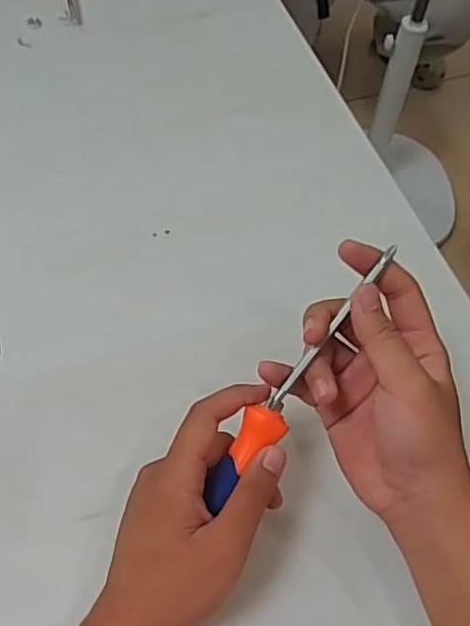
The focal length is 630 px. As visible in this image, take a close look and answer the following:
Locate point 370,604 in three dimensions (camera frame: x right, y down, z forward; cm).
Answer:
(8.7, 18.8, 38.8)

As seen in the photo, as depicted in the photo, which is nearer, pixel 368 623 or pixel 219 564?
pixel 219 564

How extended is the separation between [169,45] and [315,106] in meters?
0.160

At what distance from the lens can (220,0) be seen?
0.680 meters

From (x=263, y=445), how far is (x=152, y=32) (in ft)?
1.505

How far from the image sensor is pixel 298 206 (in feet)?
1.850

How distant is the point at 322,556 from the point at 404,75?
104.0cm

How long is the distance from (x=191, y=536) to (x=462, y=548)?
0.495 feet

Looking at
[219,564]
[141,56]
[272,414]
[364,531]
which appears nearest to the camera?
[219,564]

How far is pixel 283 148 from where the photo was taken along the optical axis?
576 mm

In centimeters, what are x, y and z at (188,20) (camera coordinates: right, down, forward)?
(-4.7, -28.3, 66.1)

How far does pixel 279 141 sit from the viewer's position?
22.74 inches

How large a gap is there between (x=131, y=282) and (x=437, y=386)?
0.272 m

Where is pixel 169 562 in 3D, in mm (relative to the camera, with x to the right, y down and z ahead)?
(-35, 135, 326)

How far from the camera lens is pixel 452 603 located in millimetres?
339

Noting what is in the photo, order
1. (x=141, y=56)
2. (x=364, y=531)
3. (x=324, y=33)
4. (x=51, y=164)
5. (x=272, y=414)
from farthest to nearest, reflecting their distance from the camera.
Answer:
(x=324, y=33) > (x=141, y=56) > (x=51, y=164) > (x=364, y=531) > (x=272, y=414)

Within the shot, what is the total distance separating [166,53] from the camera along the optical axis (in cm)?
63.4

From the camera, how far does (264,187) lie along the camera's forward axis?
567 millimetres

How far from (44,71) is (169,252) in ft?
0.758

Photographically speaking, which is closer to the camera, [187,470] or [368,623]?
[187,470]

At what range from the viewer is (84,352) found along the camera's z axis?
19.66 inches

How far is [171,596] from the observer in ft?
1.052
